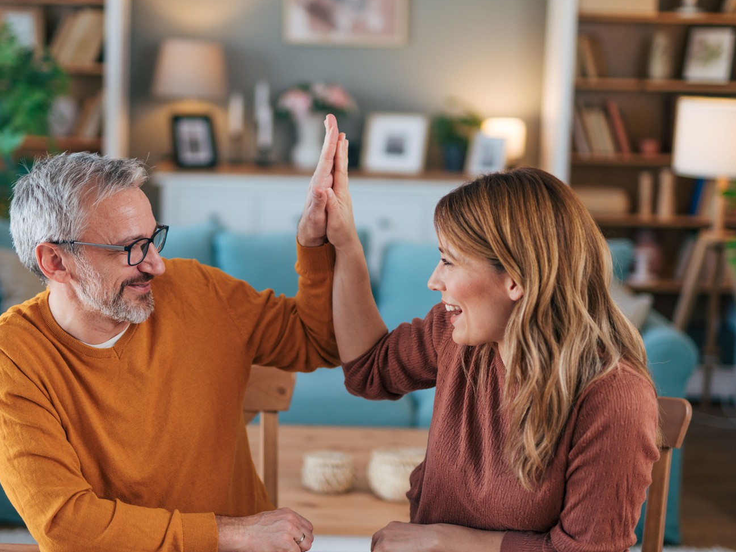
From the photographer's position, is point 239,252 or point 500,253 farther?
point 239,252

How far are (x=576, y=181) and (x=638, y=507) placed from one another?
13.5 feet

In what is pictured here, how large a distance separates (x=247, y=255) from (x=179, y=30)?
1.99 m

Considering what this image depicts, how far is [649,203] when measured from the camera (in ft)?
16.5

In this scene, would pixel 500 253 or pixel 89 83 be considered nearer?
pixel 500 253

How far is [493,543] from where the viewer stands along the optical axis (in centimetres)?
136

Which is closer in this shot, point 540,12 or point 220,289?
point 220,289

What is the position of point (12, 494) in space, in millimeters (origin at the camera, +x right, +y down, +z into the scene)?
(-507, 311, 1386)

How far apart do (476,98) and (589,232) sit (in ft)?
13.3

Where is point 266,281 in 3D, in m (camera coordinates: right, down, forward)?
(-0.37, 0.02, 3.63)

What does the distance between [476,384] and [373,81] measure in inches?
157

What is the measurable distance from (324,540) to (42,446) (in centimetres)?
125

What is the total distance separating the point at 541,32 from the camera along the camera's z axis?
208 inches

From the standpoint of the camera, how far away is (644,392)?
1.33 metres

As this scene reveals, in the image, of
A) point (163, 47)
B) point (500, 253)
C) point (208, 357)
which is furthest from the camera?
point (163, 47)

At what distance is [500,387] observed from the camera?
144 centimetres

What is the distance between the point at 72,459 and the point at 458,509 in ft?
1.86

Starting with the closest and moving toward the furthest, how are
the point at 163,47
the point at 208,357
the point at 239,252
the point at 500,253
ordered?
the point at 500,253 < the point at 208,357 < the point at 239,252 < the point at 163,47

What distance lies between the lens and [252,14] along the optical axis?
16.9ft

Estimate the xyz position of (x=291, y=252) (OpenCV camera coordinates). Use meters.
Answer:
(-0.28, -0.09, 3.65)

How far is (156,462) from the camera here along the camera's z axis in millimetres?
1545

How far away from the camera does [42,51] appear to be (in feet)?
14.8

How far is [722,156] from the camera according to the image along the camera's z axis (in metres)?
4.13
